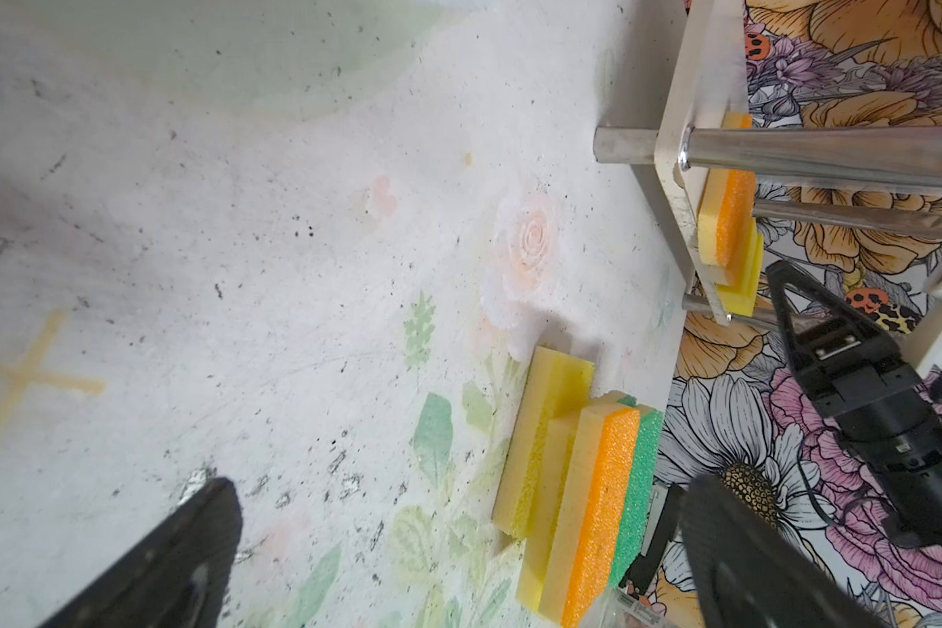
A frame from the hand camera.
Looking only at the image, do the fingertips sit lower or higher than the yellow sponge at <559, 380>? Lower
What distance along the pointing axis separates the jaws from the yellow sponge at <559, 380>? About 17.4 cm
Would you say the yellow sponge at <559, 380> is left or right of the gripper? Right
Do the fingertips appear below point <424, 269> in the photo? Yes
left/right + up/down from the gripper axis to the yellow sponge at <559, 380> Right: 6.2 cm; down: 12.5 cm
